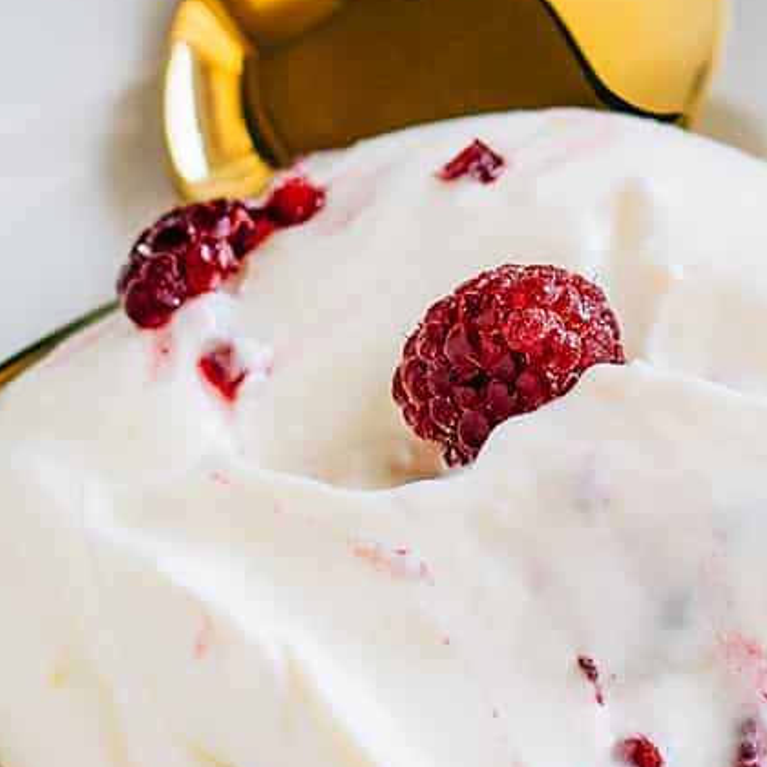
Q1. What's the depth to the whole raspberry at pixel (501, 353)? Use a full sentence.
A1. The distance between the lens and the whole raspberry at pixel (501, 353) is 0.365 m.

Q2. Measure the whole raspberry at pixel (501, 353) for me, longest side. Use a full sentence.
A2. A ruler laid along the whole raspberry at pixel (501, 353) would read about 0.020 m.

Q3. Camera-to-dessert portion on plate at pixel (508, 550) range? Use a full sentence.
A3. The depth of the dessert portion on plate at pixel (508, 550) is 0.361 m.

